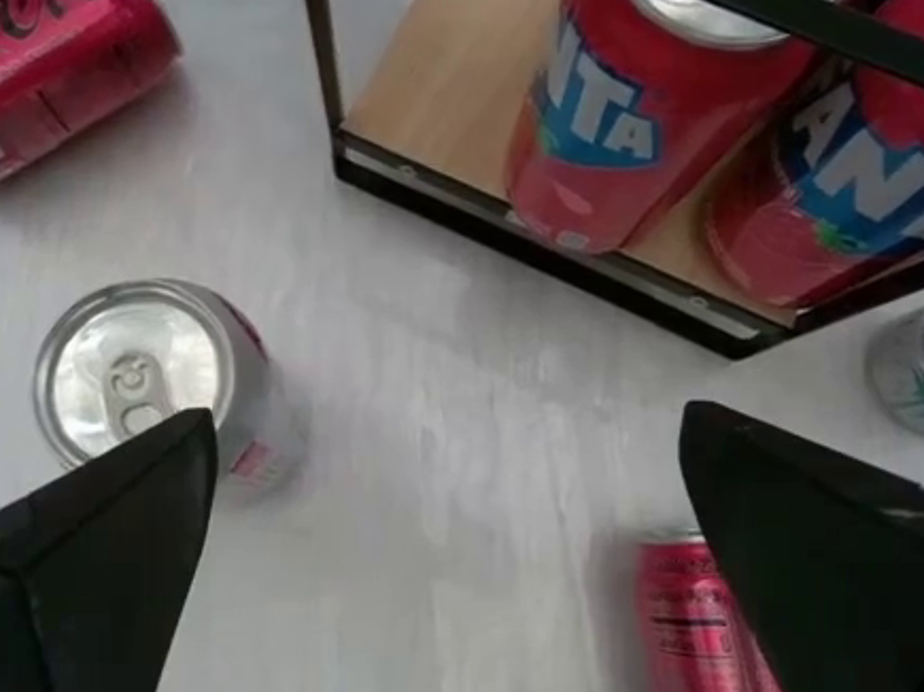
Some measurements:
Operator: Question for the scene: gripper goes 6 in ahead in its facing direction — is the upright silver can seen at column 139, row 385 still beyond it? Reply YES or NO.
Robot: NO
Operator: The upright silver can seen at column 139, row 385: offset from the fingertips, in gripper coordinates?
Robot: left: 2.9 in, down: 0.8 in, forward: 2.7 in
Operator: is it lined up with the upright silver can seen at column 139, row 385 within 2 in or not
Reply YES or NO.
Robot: NO
